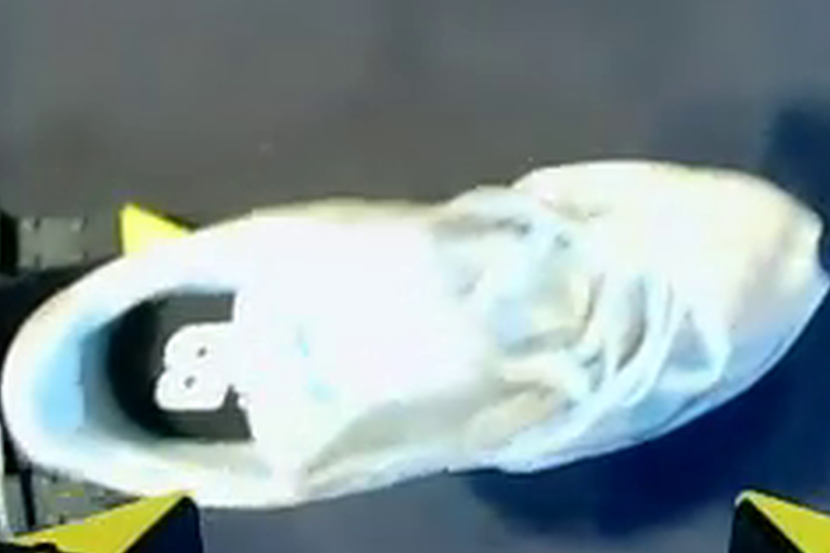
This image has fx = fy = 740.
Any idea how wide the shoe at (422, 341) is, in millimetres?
Looks like 80 mm.
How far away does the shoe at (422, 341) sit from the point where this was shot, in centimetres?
21.2 cm or so.
